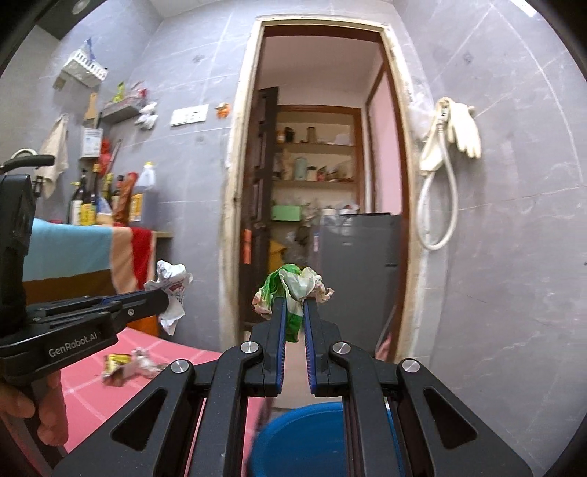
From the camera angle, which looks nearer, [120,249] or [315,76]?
[120,249]

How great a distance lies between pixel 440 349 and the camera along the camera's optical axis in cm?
66.7

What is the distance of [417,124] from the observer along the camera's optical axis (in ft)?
2.157

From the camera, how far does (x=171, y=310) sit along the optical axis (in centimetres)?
15.4

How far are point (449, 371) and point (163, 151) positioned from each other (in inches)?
55.45

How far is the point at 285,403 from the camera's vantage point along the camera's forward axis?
0.837m

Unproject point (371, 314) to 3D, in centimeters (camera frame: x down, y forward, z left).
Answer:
(37.9, 112.3, -43.4)

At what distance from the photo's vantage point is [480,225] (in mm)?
517

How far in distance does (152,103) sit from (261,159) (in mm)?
936

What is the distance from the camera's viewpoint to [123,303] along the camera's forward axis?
0.120m

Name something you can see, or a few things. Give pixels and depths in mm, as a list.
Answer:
- green wrapper [291, 289]: 124 mm
- blue bin [301, 436]: 323 mm

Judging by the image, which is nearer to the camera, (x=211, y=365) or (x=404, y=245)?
(x=211, y=365)

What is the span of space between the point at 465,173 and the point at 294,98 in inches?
75.17

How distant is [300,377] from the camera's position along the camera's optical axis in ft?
3.455

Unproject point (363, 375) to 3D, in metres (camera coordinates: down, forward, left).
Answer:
(0.043, 0.063, -0.024)

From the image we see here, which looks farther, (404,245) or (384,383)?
(404,245)

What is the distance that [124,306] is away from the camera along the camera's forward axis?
116 millimetres

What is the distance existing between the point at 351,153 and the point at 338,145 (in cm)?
16.4
